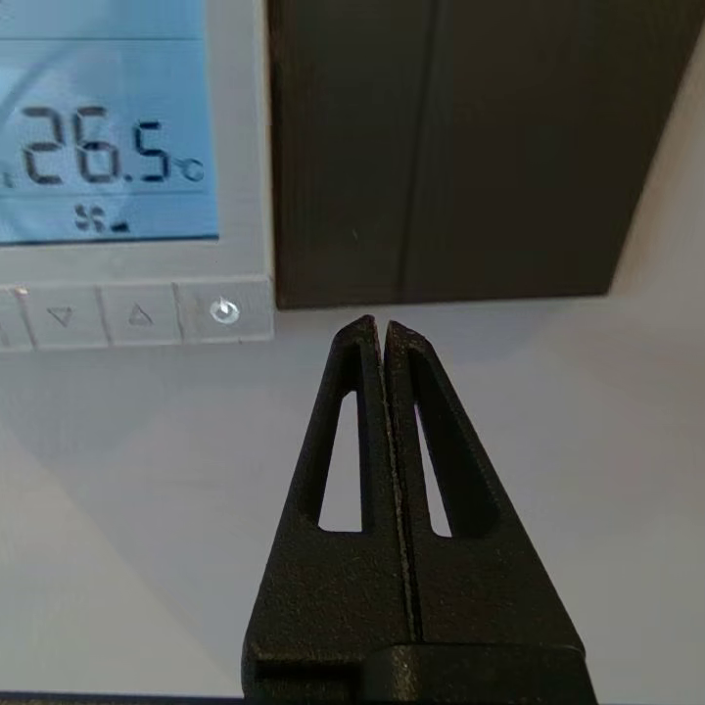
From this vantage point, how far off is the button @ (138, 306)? The button @ (138, 306) sits about 14.0 centimeters away.
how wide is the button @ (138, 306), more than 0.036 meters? Nope
